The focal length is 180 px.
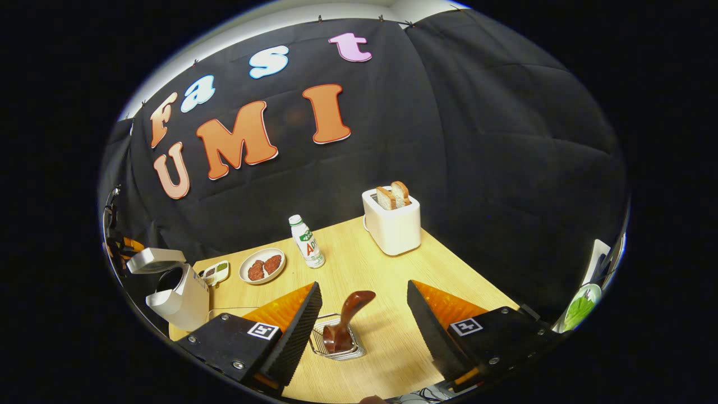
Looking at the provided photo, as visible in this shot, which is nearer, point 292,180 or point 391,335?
point 391,335

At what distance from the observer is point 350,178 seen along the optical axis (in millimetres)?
793

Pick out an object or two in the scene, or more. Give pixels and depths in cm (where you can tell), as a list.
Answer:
- chopstick holder (336, 343)
- rice cooker (179, 292)
- table (387, 269): 46.1 cm
- bottle (306, 241): 48.5 cm
- wooden spoon (356, 302): 19.1 cm
- toaster (392, 221): 44.7 cm

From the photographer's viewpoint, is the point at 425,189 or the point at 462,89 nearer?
the point at 462,89

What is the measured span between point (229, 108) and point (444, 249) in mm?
1027

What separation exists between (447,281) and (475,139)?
631 mm

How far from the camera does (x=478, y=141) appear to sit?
22.88 inches

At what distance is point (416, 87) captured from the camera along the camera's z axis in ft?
2.145

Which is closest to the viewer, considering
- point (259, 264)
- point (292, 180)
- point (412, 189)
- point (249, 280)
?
point (249, 280)

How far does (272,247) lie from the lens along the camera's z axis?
69.6cm

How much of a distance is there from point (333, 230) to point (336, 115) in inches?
21.81

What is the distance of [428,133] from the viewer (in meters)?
0.756

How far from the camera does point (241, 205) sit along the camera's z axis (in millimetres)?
694

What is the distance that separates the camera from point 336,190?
0.797 meters

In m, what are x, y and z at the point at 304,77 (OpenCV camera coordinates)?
(-0.239, -0.612, 0.547)

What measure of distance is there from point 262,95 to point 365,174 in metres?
0.629

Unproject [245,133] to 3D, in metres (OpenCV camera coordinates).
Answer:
(-0.482, -0.338, 0.580)

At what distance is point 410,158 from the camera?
787 mm
